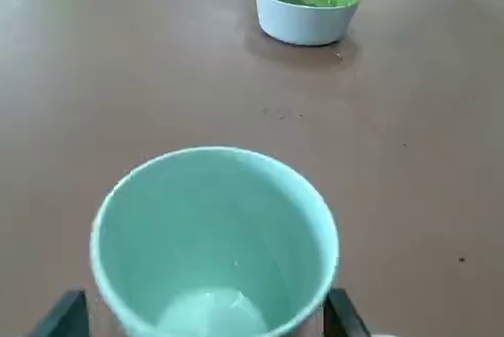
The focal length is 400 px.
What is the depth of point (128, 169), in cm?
26.5
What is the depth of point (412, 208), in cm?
25.0
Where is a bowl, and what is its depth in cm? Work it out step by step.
Pixel: (293, 24)
Opposite edges: (256, 10), (346, 28)
Size in the image = sqrt((346 - 256)**2 + (28 - 10)**2) = 92 px
Real size ~ 10.0 cm
Depth = focal length * real size / size in the image = 400 * 10.0 / 92 = 43.5 cm
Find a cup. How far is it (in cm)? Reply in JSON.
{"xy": [214, 247], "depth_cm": 17.8}
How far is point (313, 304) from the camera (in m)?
0.111
